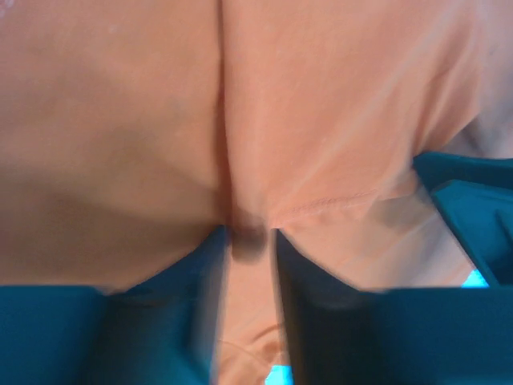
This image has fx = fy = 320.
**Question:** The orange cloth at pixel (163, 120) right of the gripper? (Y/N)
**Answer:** N

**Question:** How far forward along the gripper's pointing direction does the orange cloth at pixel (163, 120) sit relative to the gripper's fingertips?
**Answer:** 0.7 cm

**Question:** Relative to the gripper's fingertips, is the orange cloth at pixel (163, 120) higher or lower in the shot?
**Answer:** higher

